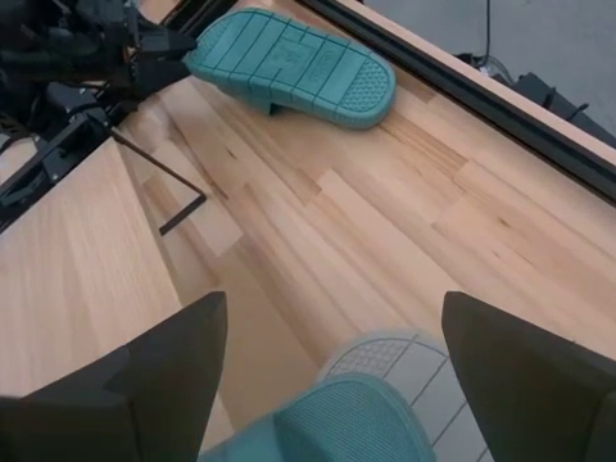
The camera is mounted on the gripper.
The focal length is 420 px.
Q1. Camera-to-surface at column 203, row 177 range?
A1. 20.6 in

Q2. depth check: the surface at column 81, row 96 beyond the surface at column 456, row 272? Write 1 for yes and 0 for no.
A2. 1

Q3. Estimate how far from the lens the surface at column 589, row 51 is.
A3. 48.6 in

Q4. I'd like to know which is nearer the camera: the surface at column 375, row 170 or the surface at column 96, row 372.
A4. The surface at column 96, row 372

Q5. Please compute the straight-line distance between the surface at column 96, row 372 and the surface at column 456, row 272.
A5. 13.6 in

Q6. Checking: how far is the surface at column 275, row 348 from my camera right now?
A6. 16.1 in

